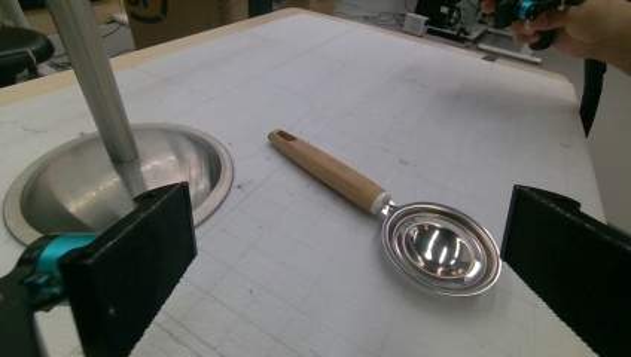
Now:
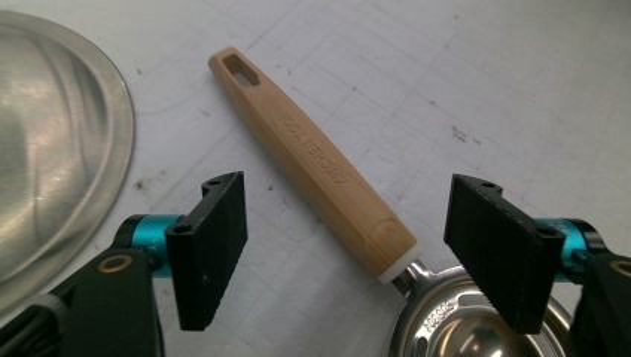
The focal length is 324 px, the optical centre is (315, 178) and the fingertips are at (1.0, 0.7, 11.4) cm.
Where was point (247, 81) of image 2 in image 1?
[289, 141]
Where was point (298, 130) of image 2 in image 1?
[320, 154]
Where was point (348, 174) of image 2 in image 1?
[348, 167]
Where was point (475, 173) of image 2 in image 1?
[416, 177]
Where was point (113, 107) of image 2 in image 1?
[221, 156]
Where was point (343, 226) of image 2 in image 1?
[349, 187]
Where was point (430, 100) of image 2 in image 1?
[386, 149]
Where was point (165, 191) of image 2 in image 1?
[253, 188]
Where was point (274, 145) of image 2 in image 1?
[308, 162]
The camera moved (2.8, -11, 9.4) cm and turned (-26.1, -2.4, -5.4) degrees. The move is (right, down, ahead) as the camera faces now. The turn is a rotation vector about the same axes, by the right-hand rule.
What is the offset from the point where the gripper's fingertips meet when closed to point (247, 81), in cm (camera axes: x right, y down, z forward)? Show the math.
In image 1: (289, 141)
Lens distortion: small
Corrected for the turn = (289, 141) rotated by (26.1, 2.4, 5.4) degrees = (312, -31)
Parallax in y = -31 - 81 = -112 px
Pixels from centre = -31 - 178 = -209 px
Depth = (focal length * move down - pixels from centre * move ahead) / parallax = (324 * (-11) - (-209) * 9.4) / (-112) = (-3564 - (-1964.6)) / (-112) = -1599.4 / (-112) = 14.3 cm
Right of the camera = (x - centre x) * depth / focal length = (247 - 315) * 14.3 / 324 = -3.0 cm
Down from the camera = (y - centre y) * depth / focal length = (81 - 178) * 14.3 / 324 = -4.3 cm
Offset = (right, down, depth) - fingertips = (-3.0, -4.3, 14.3) - (1.0, 0.7, 11.4) = (-4.0, -5.0, 2.9) cm
If I closed now, would that point be between the fingertips? no
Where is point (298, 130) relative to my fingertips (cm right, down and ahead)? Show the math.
In image 1: (320, 154)
Lens distortion: small
Corrected for the turn = (320, 154) rotated by (26.1, 2.4, 5.4) degrees = (346, -10)
Parallax in y = -10 - 130 = -140 px
Pixels from centre = -10 - 178 = -188 px
Depth = (focal length * move down - pixels from centre * move ahead) / parallax = (324 * (-11) - (-188) * 9.4) / (-140) = (-3564 - (-1767.2)) / (-140) = -1796.8 / (-140) = 12.8 cm
Right of the camera = (x - centre x) * depth / focal length = (298 - 315) * 12.8 / 324 = -0.7 cm
Down from the camera = (y - centre y) * depth / focal length = (130 - 178) * 12.8 / 324 = -1.9 cm
Offset = (right, down, depth) - fingertips = (-0.7, -1.9, 12.8) - (1.0, 0.7, 11.4) = (-1.7, -2.6, 1.4) cm
If I closed now, would that point be between the fingertips? no
